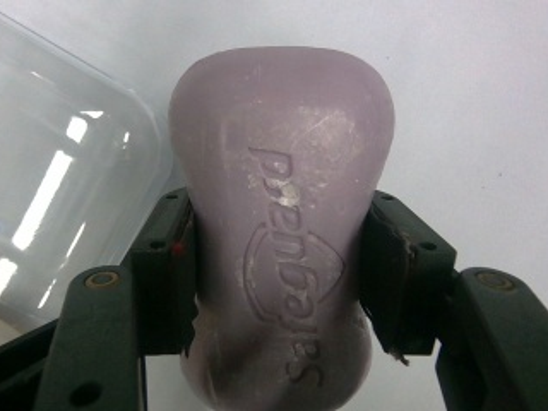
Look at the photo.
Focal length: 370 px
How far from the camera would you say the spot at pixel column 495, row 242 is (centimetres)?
15.2

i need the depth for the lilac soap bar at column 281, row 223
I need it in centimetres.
7.6

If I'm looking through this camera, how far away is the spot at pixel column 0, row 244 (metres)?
0.133

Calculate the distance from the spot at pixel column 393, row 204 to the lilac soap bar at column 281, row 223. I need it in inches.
1.2

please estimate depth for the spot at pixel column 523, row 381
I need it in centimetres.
5.0

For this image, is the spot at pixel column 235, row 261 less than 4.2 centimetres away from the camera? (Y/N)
N

